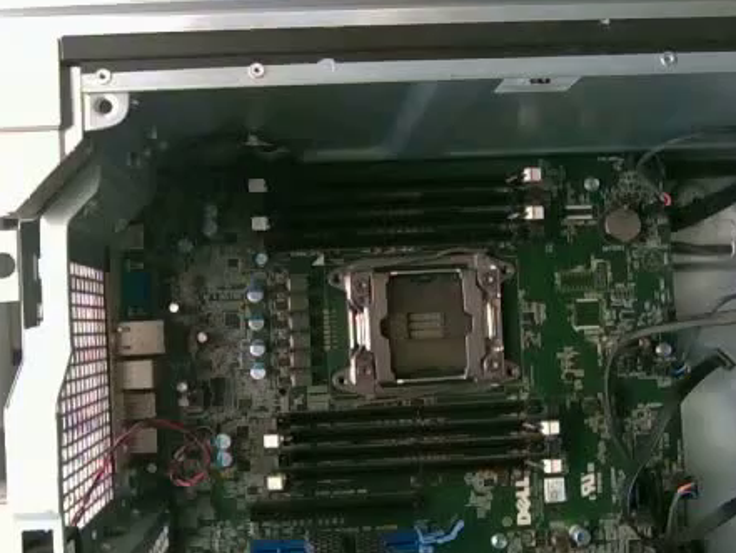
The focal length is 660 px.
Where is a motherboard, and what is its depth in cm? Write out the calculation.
Location: (389, 333)
Endpoints: (125, 395), (602, 403)
Span in pixels = sqrt((602 - 125)^2 + (403 - 395)^2) = 477 px
Real span ≈ 26.0 cm
Distance = focal length * real span / span in pixels = 660 * 26.0 / 477 = 36.0 cm
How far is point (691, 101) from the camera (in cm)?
27.7
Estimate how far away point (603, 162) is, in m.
0.370
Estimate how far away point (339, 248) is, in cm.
36.3
